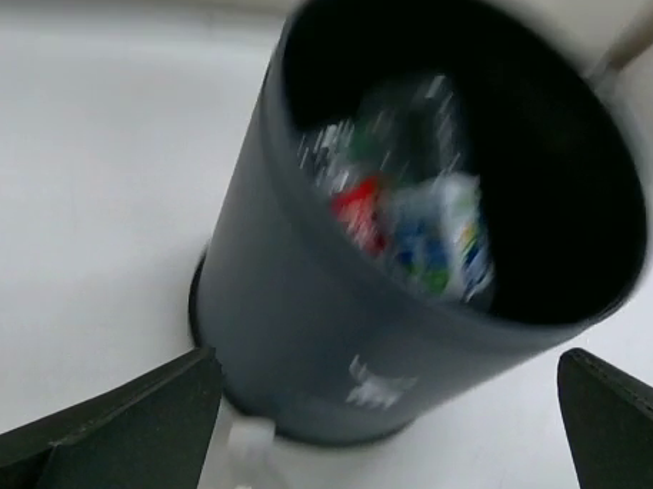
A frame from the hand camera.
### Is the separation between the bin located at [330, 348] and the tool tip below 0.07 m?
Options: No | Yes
No

